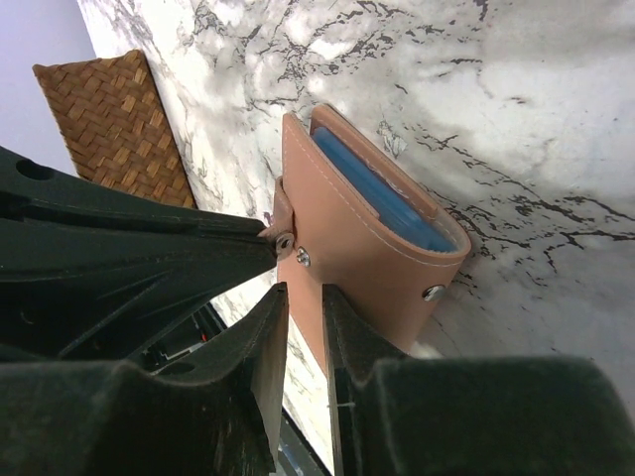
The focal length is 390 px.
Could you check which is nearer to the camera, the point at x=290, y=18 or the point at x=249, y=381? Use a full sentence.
In this photo, of the point at x=290, y=18 and the point at x=249, y=381, the one closer to the camera is the point at x=249, y=381.

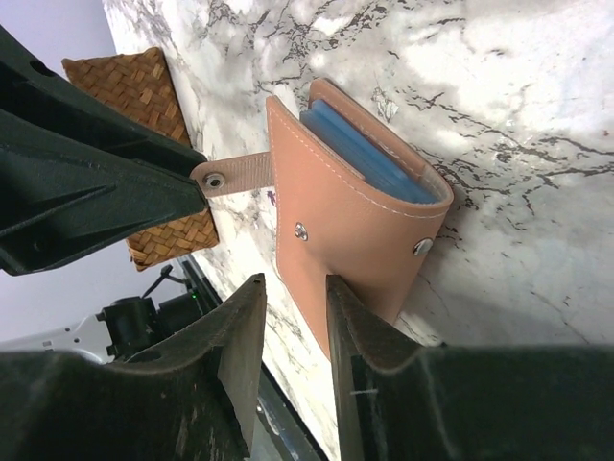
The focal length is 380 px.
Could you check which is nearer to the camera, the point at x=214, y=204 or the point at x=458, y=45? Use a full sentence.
In this photo, of the point at x=214, y=204 and the point at x=458, y=45, the one closer to the camera is the point at x=458, y=45.

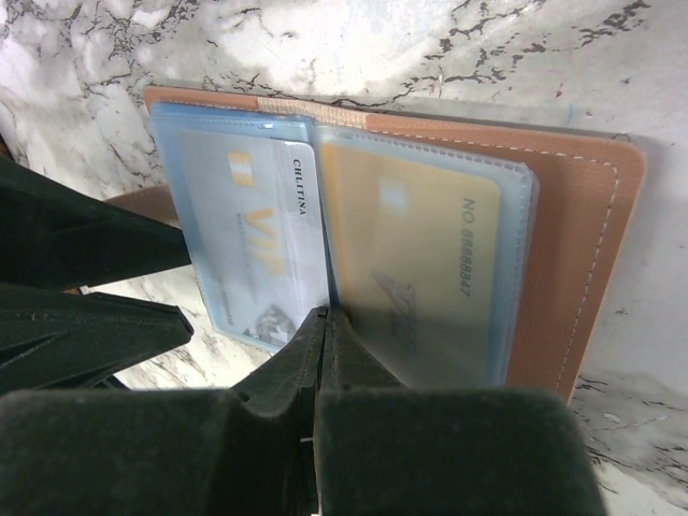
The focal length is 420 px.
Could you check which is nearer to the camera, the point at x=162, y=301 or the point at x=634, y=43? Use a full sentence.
In this photo, of the point at x=162, y=301 and the point at x=634, y=43, the one closer to the camera is the point at x=634, y=43.

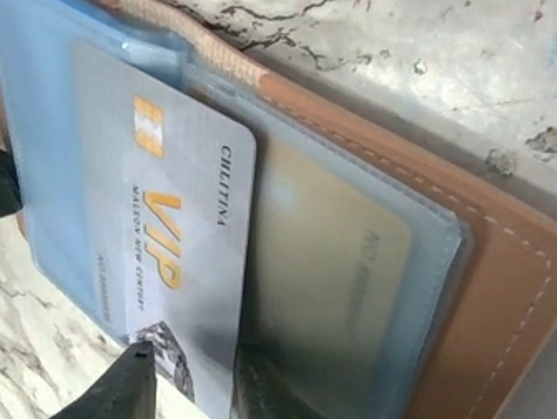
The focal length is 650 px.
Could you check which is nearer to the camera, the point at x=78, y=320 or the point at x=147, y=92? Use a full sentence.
In this photo, of the point at x=78, y=320 and the point at x=147, y=92, the one closer to the camera is the point at x=147, y=92.

